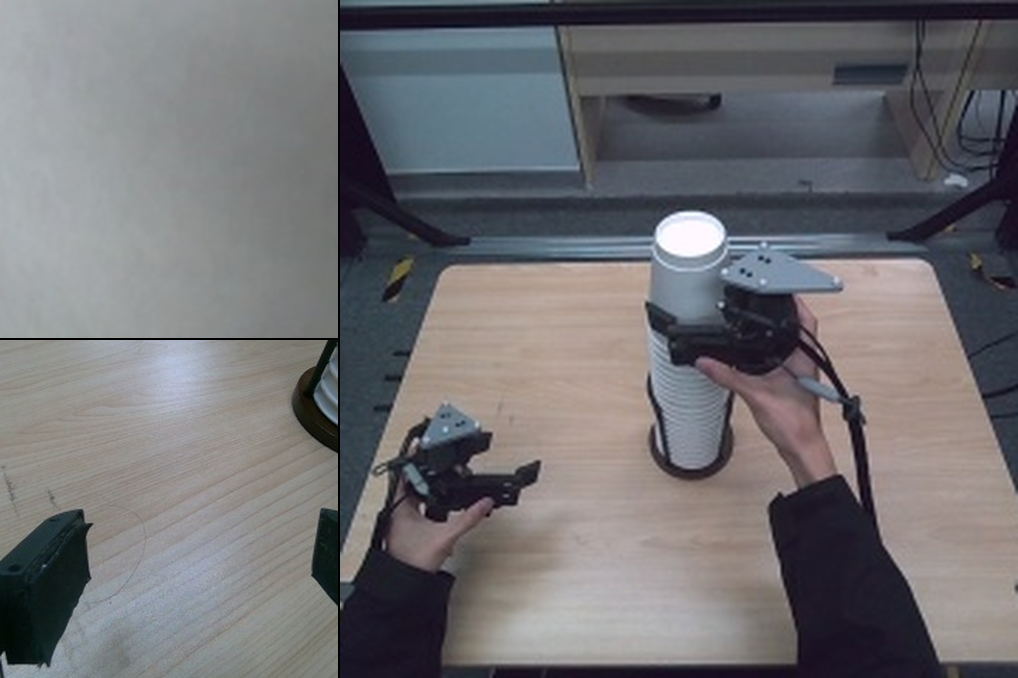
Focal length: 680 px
The surface at (x=184, y=159) is at a depth of 4.8 cm.
The distance between the lens and the surface at (x=265, y=63) is 4.4 cm.
The surface at (x=243, y=103) and the surface at (x=302, y=11) are 0.7 cm apart.
The surface at (x=302, y=11) has a depth from the camera of 4.2 cm.
The actual distance between the surface at (x=119, y=324) and the surface at (x=308, y=66) is close to 2.6 cm.
The surface at (x=243, y=103) appears at a camera distance of 4.5 cm.
The depth of the surface at (x=302, y=156) is 4.6 cm.
The direct distance between the surface at (x=302, y=156) and the surface at (x=265, y=63) works out to 0.7 cm.
